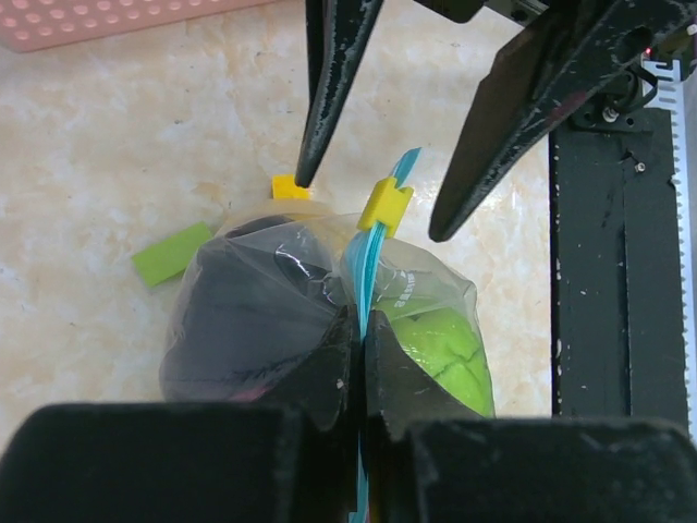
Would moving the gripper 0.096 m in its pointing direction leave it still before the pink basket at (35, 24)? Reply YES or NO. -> YES
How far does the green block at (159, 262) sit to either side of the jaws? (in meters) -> Left: 0.139 m
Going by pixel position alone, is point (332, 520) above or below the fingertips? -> Below
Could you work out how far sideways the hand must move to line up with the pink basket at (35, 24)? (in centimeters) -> Left: 21.9 cm
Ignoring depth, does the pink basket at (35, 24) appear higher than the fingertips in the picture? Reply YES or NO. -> YES
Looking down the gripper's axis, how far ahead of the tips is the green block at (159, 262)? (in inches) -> About 5.0 in
